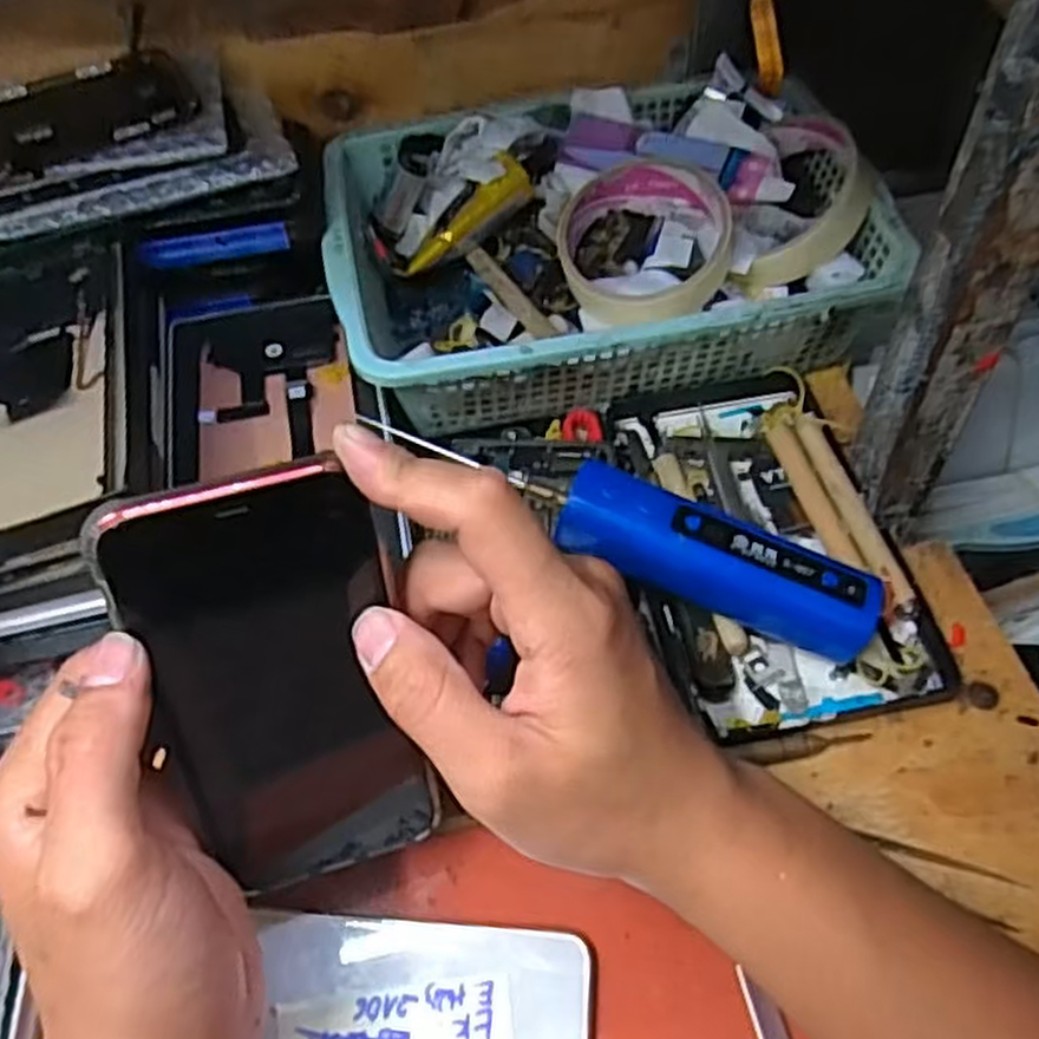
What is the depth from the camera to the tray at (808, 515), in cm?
42.3
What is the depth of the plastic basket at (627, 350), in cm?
48.7
